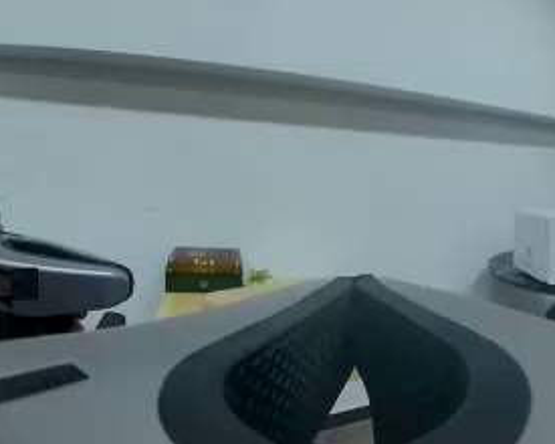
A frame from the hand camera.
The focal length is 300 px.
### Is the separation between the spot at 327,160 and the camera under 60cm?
nope

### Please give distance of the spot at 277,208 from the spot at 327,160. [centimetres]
27.4cm

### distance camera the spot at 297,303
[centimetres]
11.0cm

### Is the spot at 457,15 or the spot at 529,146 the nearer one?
the spot at 457,15

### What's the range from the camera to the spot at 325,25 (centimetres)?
95.5cm

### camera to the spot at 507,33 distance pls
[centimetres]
108.9cm

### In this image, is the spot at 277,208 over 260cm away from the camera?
nope

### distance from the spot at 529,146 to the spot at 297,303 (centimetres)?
196.9cm

